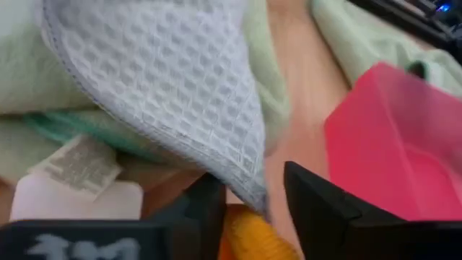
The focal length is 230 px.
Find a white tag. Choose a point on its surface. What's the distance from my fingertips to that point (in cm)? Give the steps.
Where the fingertips would meet: pixel (255, 171), depth ≈ 10.9 cm
White tag: pixel (82, 168), depth ≈ 9.9 cm
Ahead = object depth - fingertip depth = 9.9 - 10.9 = -1.0 cm
Right of the fingertips ≈ -7.4 cm
Down from the fingertips ≈ -0.3 cm
Total distance = √(ahead² + right² + down²) = √((-1.0)² + (-7.4)² + (-0.3)²) = 7.5 cm
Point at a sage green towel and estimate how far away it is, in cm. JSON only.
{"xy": [366, 42], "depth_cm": 29.8}
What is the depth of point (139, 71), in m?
0.086
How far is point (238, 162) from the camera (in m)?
0.092
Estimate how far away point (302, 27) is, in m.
0.310
